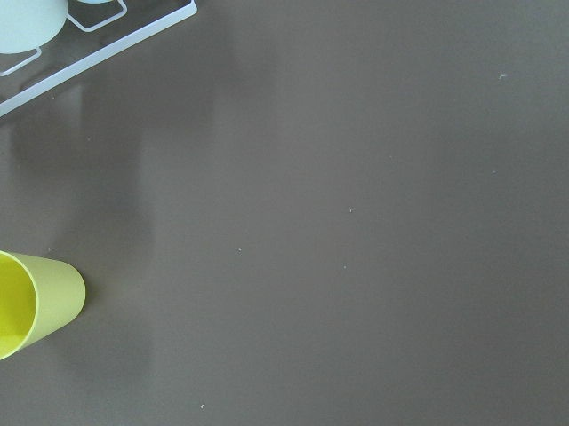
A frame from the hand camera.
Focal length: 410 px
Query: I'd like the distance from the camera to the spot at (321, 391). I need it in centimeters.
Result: 34.0 cm
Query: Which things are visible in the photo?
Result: A yellow cup, part of a white rack with pale rounded items on it, and a grey surface are visible.
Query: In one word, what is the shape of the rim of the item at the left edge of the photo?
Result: Round
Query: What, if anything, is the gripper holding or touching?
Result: No gripper is visible in the photo, and nothing is seen being held or touched.
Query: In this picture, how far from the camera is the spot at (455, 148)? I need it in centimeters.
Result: 35.4 cm
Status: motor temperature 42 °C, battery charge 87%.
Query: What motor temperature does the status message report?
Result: The reported motor temperature is 42 °C.
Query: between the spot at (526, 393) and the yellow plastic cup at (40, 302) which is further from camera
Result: the spot at (526, 393)
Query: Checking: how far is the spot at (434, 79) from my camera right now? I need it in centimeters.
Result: 36.0 cm
